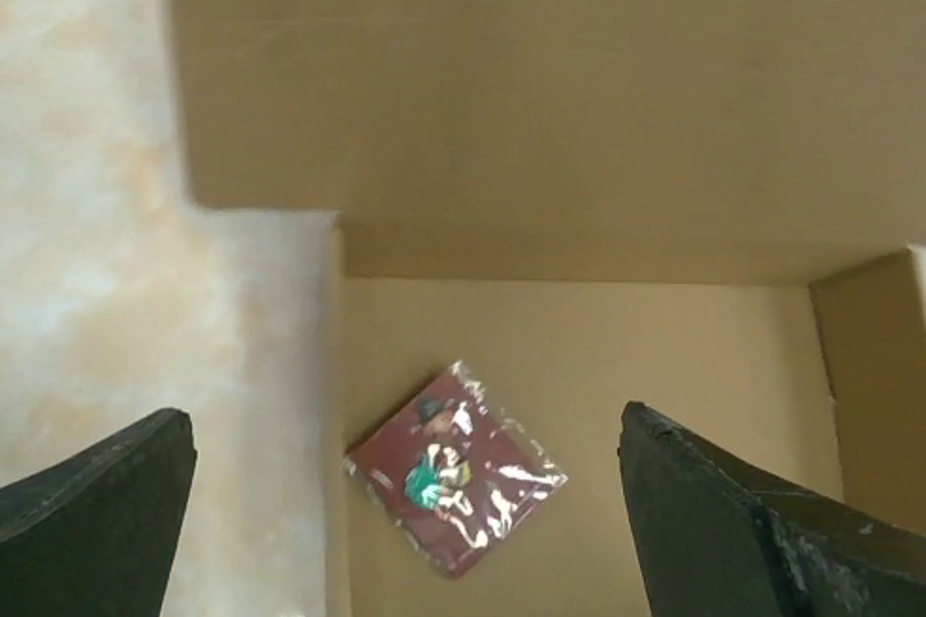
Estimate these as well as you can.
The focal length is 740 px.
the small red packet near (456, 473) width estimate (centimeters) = 7.0
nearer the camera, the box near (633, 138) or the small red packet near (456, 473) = box
